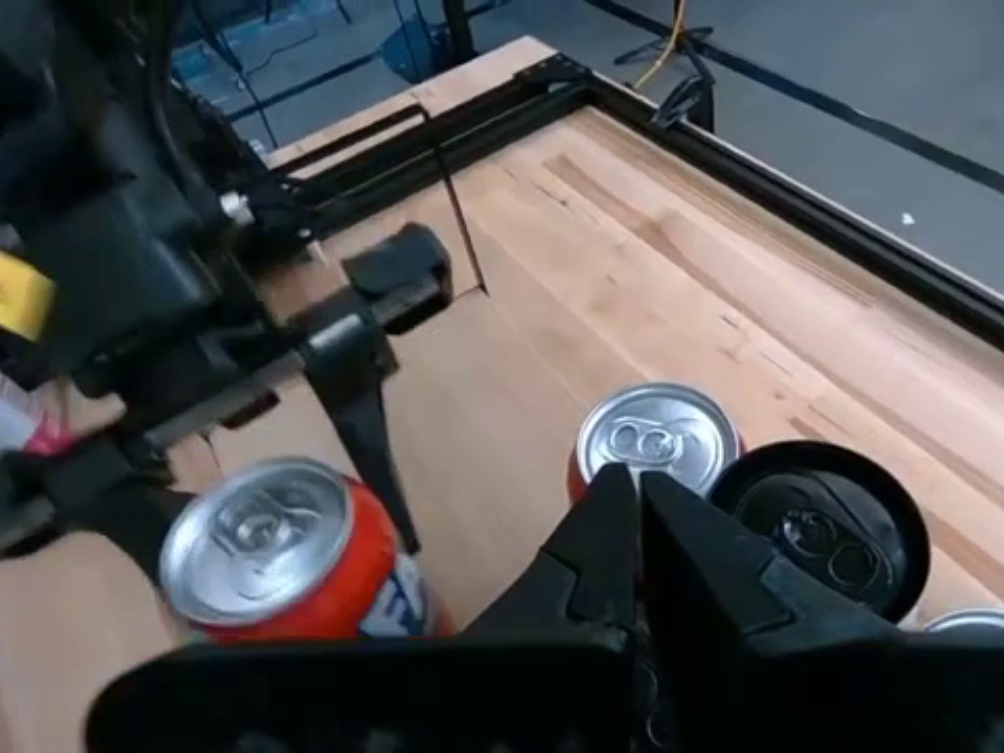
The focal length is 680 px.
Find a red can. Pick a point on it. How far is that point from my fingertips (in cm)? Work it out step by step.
Where the fingertips would meet: pixel (652, 492), depth ≈ 10.9 cm
Red can: pixel (287, 565), depth ≈ 19.1 cm
Ahead = object depth - fingertip depth = 19.1 - 10.9 = 8.2 cm
Right of the fingertips ≈ -9.5 cm
Down from the fingertips ≈ 3.5 cm
Total distance = √(ahead² + right² + down²) = √(8.2² + (-9.5)² + 3.5²) = 13.0 cm
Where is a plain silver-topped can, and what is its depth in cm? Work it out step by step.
Position in the image: (659, 427)
Edges: (576, 443), (739, 436)
Size in the image = √((739 - 576)² + (443 - 436)²) = 163 px
True size ≈ 5.5 cm
Distance from the camera = focal length · true size / size in the image = 680 · 5.5 / 163 = 22.9 cm
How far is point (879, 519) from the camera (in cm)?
16.8
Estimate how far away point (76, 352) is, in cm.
17.8
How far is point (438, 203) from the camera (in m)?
0.623
